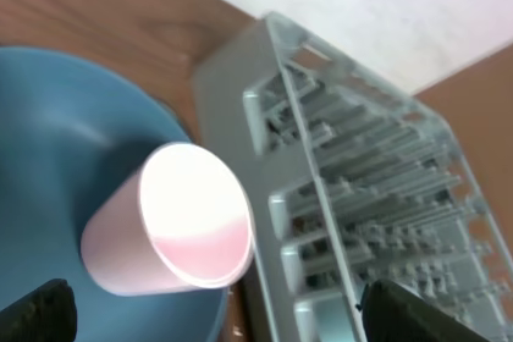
need width of the pinkish-white cup
1: 38.5 centimeters
2: 19.1 centimeters
3: 4.7 centimeters
4: 9.5 centimeters
4
The dishwasher rack and the pinkish-white cup: which of them is farther from the lens?
1: the dishwasher rack
2: the pinkish-white cup
1
